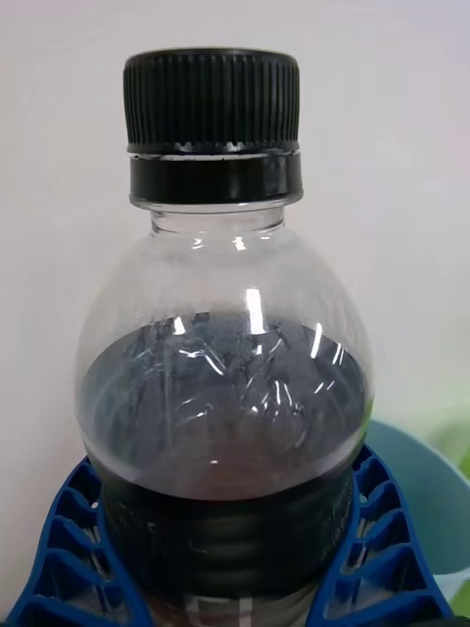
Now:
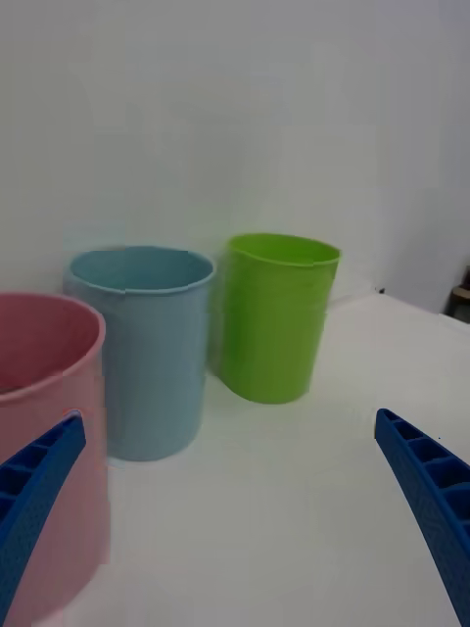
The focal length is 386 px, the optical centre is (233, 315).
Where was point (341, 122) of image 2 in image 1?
out of view
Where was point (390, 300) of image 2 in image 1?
out of view
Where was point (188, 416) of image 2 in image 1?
out of view
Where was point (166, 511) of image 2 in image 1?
out of view
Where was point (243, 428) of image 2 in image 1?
out of view
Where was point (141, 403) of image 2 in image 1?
out of view
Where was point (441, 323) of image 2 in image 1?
out of view
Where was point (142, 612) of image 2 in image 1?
out of view
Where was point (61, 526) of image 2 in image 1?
out of view
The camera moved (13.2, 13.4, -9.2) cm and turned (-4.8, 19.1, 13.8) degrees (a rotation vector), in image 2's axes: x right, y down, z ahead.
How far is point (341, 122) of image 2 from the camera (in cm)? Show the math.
Match in image 1: out of view, so can't triangulate
Estimated depth ≈ 68.5 cm
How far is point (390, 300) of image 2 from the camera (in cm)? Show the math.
Match in image 1: out of view, so can't triangulate
Estimated depth ≈ 105.7 cm
